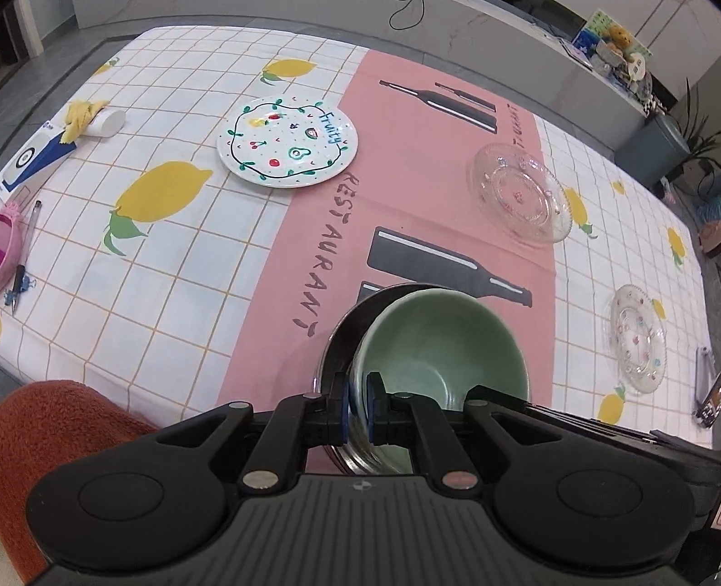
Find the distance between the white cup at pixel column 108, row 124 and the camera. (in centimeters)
About 27.5 centimeters.
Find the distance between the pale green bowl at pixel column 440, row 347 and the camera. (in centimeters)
About 18.5 centimeters.
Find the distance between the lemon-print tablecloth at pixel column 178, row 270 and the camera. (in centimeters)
About 25.8 centimeters.
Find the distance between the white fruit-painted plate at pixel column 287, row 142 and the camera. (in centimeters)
About 32.0 centimeters.
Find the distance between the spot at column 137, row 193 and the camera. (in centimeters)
About 27.4 centimeters.
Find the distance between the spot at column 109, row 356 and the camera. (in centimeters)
About 21.8 centimeters.
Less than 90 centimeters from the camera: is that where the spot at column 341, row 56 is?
Yep
